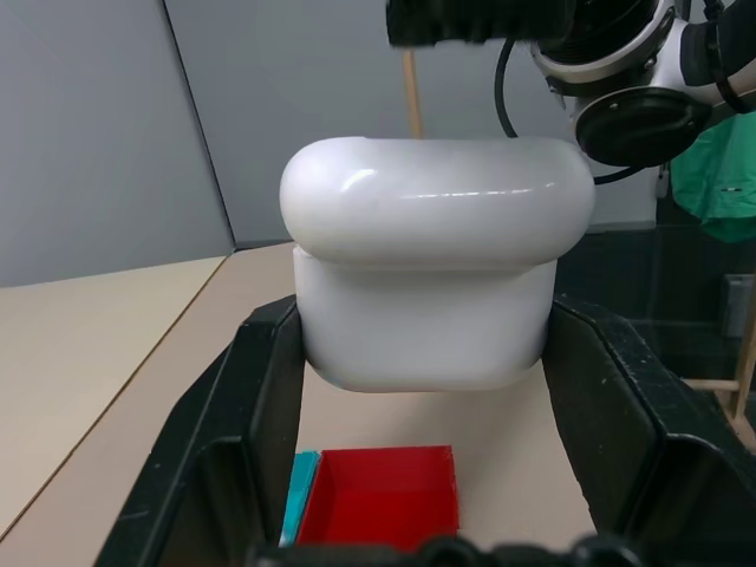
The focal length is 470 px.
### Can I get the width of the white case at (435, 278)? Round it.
My estimate is 5cm.

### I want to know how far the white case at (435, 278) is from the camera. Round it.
About 8cm.

